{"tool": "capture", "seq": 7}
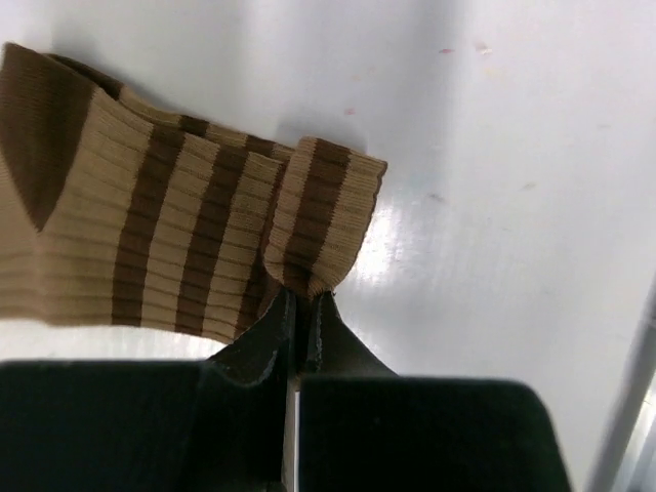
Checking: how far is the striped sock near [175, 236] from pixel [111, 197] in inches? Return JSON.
{"result_in": 1.0}
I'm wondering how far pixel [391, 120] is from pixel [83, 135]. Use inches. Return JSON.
{"result_in": 4.3}
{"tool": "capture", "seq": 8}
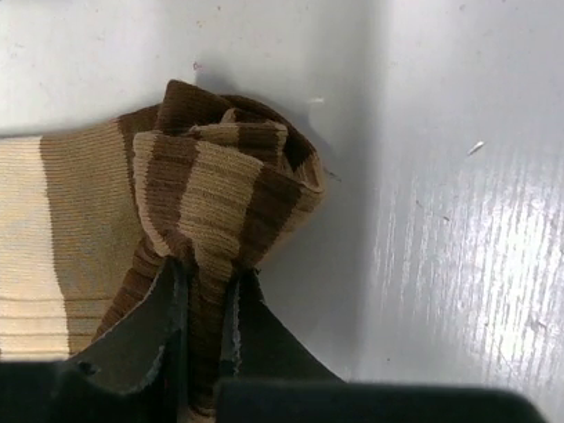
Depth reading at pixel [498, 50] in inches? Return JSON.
{"result_in": 5.6}
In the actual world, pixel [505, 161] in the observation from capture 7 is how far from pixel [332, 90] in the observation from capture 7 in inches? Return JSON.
{"result_in": 3.0}
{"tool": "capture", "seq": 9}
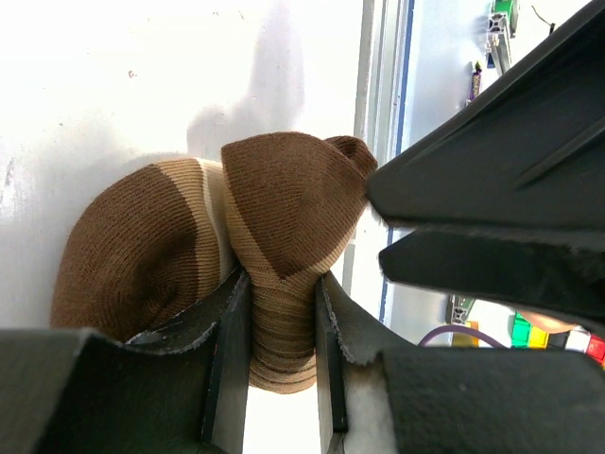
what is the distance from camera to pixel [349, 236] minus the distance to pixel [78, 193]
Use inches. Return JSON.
{"result_in": 1.0}
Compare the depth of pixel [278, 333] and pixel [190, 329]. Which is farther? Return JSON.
{"result": "pixel [278, 333]"}
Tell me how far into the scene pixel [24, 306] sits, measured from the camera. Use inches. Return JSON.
{"result_in": 3.6}
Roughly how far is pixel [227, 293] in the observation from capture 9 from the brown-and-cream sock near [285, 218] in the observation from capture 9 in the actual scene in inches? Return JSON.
{"result_in": 1.1}
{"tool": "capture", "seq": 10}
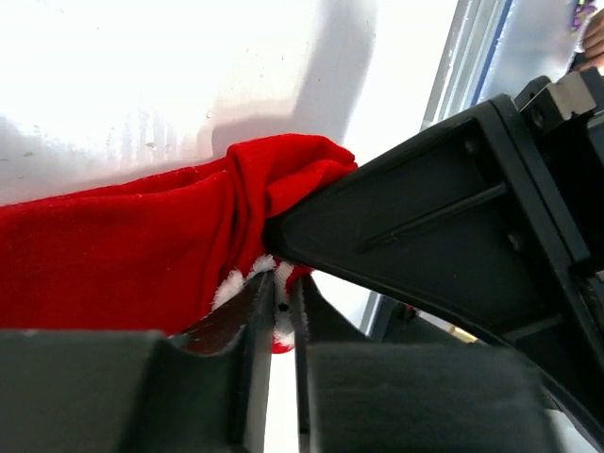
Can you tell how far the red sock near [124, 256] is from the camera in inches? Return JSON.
{"result_in": 3.8}
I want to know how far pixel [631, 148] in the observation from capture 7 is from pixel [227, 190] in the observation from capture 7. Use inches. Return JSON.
{"result_in": 6.6}
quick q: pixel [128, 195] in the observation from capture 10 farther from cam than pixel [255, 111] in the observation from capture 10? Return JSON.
{"result": false}
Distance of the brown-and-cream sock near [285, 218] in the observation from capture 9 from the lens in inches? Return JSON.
{"result_in": 4.5}
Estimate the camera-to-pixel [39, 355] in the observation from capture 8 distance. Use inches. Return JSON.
{"result_in": 6.7}
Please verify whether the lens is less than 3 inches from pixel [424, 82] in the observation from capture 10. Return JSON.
{"result": false}
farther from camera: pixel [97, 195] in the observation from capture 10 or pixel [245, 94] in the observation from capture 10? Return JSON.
{"result": "pixel [245, 94] in the observation from capture 10"}
